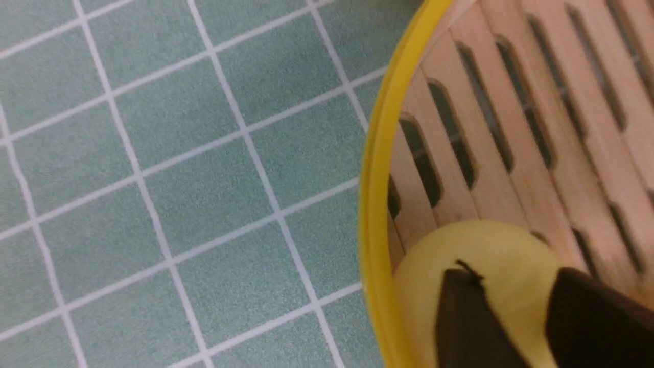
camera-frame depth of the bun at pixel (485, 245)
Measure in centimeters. approximately 13.1 cm
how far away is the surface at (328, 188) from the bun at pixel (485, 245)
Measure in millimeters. approximately 79 mm
